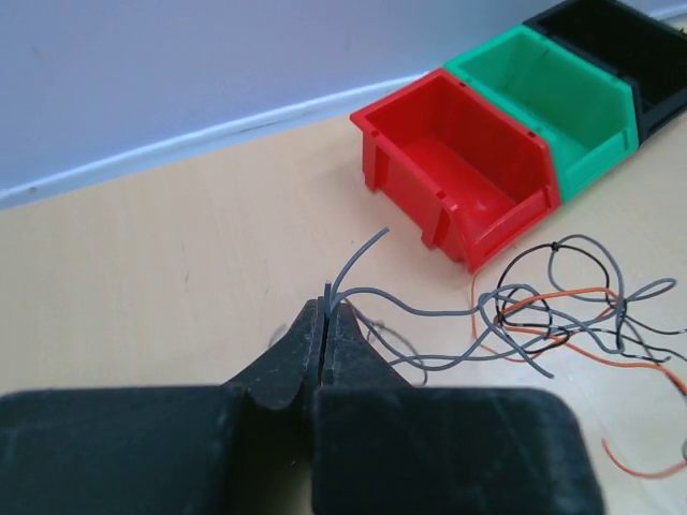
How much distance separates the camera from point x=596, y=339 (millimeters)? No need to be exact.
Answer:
361 mm
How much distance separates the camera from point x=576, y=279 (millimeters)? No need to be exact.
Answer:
390 mm
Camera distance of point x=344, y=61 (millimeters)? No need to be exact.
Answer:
498 mm
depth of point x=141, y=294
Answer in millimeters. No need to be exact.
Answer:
395 mm
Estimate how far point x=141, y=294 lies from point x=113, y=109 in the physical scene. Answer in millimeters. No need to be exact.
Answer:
209 mm
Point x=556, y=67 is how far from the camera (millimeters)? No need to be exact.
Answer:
445 mm
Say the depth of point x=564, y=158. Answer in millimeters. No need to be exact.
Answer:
459 mm
